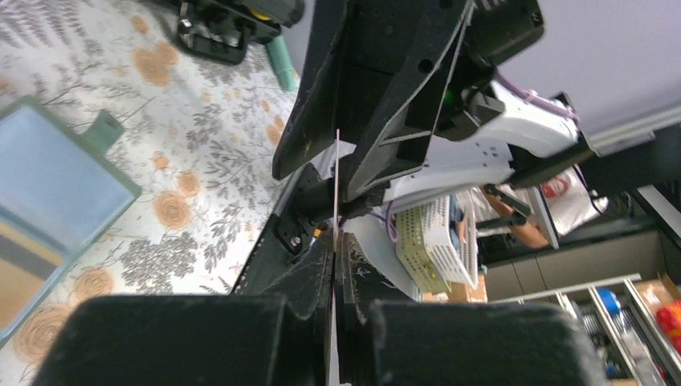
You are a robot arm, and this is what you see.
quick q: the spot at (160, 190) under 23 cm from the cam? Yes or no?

No

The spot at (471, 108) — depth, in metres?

Approx. 0.308 m

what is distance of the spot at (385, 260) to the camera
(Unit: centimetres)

Approx. 84.2 cm

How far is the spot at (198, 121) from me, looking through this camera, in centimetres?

Approx. 43.4 cm

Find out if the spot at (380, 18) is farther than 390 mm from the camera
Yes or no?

No

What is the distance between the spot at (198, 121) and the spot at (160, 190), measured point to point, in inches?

Approx. 4.7 in

